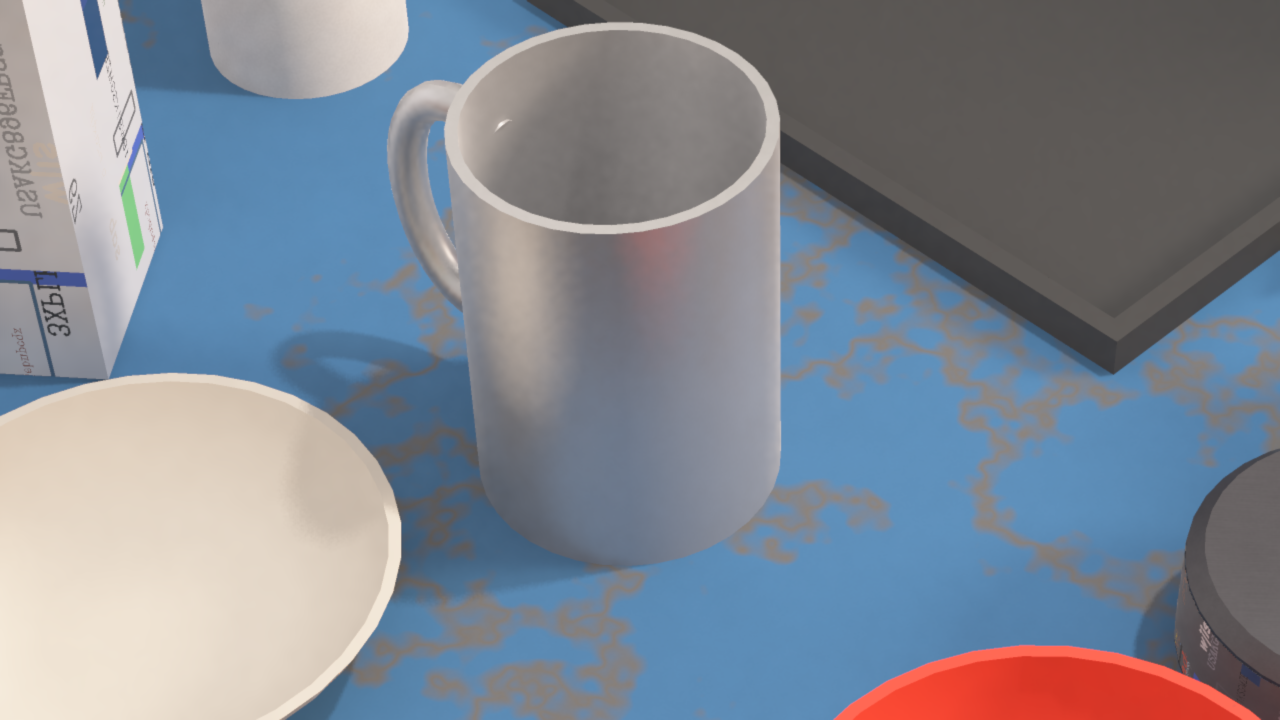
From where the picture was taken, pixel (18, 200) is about 71.6 cm away.
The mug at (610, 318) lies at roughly 64.7 cm from the camera.
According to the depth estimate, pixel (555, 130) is 69.9 cm from the camera.
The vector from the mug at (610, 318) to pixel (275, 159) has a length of 20.7 cm.
